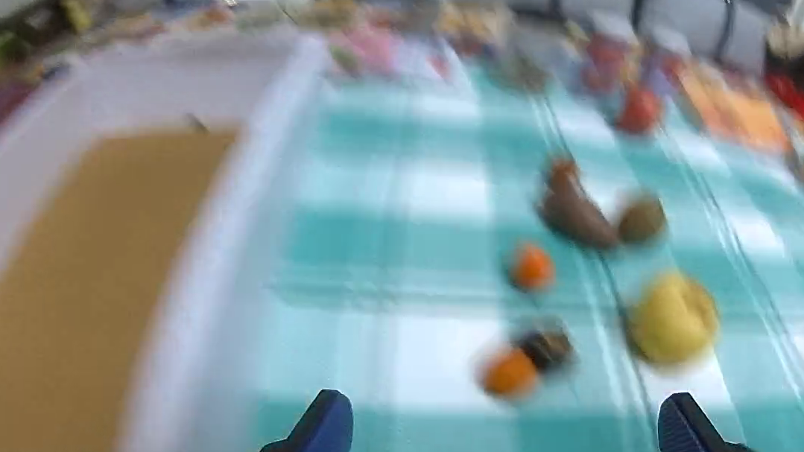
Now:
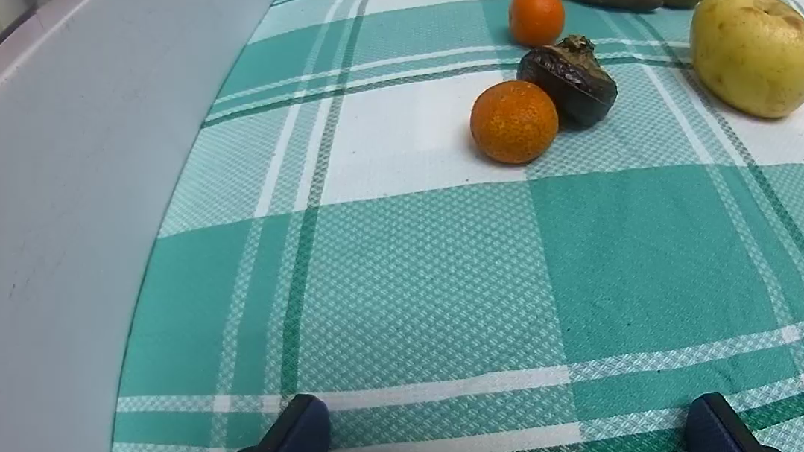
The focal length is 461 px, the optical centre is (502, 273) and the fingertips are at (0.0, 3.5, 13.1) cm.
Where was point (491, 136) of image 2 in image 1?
[494, 385]
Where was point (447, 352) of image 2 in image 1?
out of view
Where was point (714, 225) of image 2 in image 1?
out of view
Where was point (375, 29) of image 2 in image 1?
[407, 231]
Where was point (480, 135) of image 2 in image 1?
[485, 380]
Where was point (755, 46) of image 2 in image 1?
[670, 330]
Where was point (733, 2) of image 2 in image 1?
[666, 294]
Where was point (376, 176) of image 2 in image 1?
[414, 388]
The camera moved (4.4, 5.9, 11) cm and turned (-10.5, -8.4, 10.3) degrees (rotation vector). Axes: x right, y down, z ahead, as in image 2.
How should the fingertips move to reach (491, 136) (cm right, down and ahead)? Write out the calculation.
Match in image 1: (494, 385)
Lens distortion: small
With the camera's turn undone = (494, 385) rotated by (10.5, 8.4, -10.3) degrees = (573, 293)
Shift in y = 293 - 136 = 157 px
Pixels from centre = 293 - 273 = 20 px
Depth = (focal length * move down - pixels from centre * move ahead) / shift = (461 * 5.9 - 20 * 11) / 157 = (2719.9 - 220) / 157 = 2499.9 / 157 = 15.9 cm
Right of the camera: about -0.4 cm
Down from the camera: about -4.9 cm
From the fingertips = (right, down, depth) - fingertips = (-0.4, -4.9, 15.9) - (0.0, 3.5, 13.1) = (-0.4, -8.4, 2.8) cm
Would the fingertips close on that exact spot? no
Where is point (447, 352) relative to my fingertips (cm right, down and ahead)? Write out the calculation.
Match in image 1: out of view, so can't triangulate
Depth by eye: about 12.3 cm
Right of the camera = (x - centre x) * depth / focal length = (447 - 502) * 12.3 / 461 = -1.5 cm
Down from the camera = (y - centre y) * depth / focal length = (352 - 273) * 12.3 / 461 = 2.1 cm
From the fingertips = (right, down, depth) - fingertips = (-1.5, 2.1, 12.3) - (0.0, 3.5, 13.1) = (-1.5, -1.4, -0.8) cm
Would the fingertips close on that exact spot? maybe
